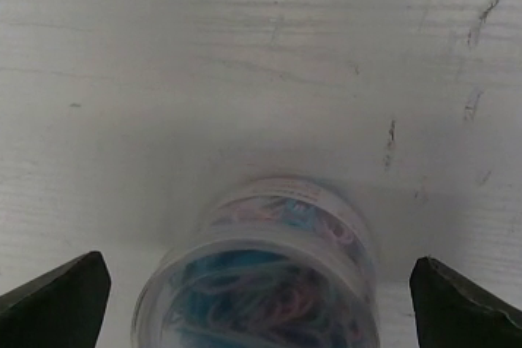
from the fingertips, is the jar under 0.048m away
Answer: yes
